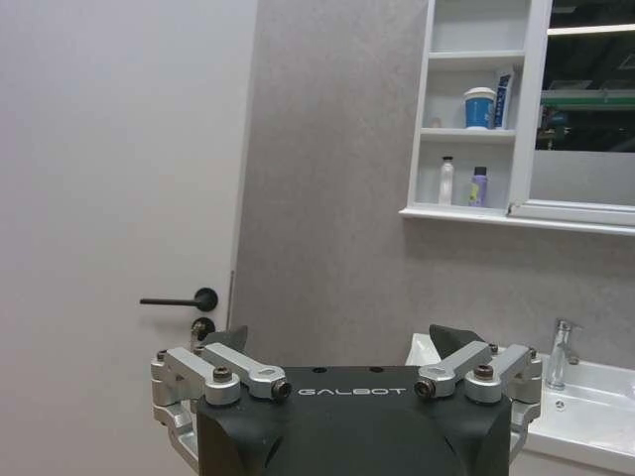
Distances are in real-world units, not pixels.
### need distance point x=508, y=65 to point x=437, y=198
roughly 0.42 meters

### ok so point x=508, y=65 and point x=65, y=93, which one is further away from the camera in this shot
Point x=508, y=65 is further away.

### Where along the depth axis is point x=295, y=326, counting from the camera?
About 1.38 meters.

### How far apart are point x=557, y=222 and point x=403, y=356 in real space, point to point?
Just about 0.60 meters.

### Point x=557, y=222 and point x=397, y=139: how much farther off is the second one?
Point x=397, y=139 is 0.24 meters farther back.

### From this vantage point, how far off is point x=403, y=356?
Somewhere near 1.26 meters.

